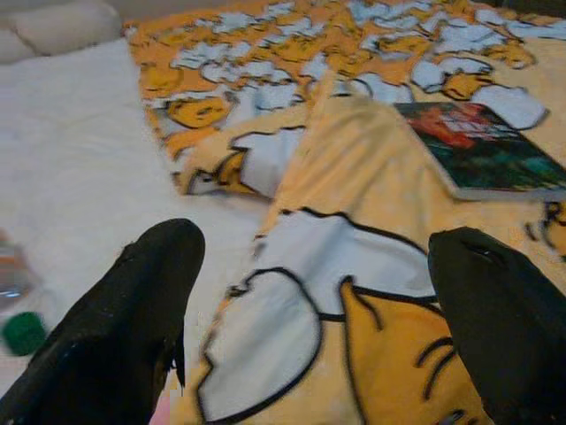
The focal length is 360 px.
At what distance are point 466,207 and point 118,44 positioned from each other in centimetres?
100.2

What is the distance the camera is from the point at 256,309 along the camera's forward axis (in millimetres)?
282

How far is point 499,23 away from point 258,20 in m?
0.60

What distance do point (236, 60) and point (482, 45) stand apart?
488mm

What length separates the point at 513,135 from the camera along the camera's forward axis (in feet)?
1.42

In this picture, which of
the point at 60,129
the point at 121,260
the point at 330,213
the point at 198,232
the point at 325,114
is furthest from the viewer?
the point at 60,129

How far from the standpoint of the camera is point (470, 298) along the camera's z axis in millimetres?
81

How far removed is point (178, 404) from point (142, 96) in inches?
23.43

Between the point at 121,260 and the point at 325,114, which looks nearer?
the point at 121,260

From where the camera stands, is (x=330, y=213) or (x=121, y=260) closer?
(x=121, y=260)

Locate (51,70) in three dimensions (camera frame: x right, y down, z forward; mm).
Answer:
(-570, -357, 889)

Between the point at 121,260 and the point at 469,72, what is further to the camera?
the point at 469,72

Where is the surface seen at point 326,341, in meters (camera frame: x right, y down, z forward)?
(0.031, 0.093, 0.270)

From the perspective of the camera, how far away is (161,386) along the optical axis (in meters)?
0.08

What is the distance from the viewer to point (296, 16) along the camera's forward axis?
1009mm

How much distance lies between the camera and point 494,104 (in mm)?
500

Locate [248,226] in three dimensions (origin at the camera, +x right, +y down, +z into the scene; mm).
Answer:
(-38, 12, 392)

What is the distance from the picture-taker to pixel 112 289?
67mm

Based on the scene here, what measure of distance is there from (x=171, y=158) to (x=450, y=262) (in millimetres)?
471

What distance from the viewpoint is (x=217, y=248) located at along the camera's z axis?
14.84 inches

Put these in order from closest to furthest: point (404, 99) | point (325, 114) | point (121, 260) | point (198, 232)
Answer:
1. point (121, 260)
2. point (198, 232)
3. point (325, 114)
4. point (404, 99)

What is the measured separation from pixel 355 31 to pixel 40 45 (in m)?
0.84

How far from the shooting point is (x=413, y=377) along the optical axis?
0.26 meters
